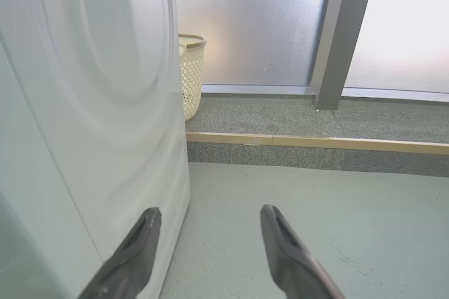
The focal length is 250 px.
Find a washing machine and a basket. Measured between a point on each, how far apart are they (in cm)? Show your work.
Washing machine: at (34, 136), depth ≈ 17.2 cm
Basket: at (194, 77), depth ≈ 81.0 cm
Difference in the image plane ≈ 29.6 cm
Depth difference = 81.0 - 17.2 = 63.8 cm
Distance = √(difference in the image plane² + depth difference²) = √(29.6² + 63.8²) = 70.3 cm
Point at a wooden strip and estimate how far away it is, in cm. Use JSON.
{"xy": [254, 139], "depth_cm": 84.5}
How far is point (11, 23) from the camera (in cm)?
14.6
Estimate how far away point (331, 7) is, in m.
0.828
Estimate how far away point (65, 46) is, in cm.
19.2
